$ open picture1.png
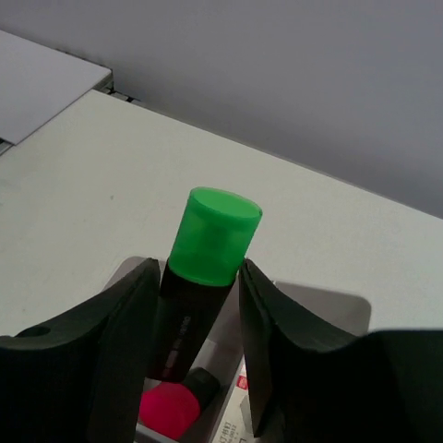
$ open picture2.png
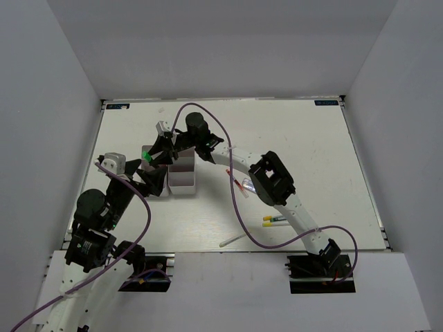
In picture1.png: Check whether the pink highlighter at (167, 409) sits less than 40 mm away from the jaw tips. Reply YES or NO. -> NO.
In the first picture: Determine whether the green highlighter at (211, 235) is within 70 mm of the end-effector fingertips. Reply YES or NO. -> YES.
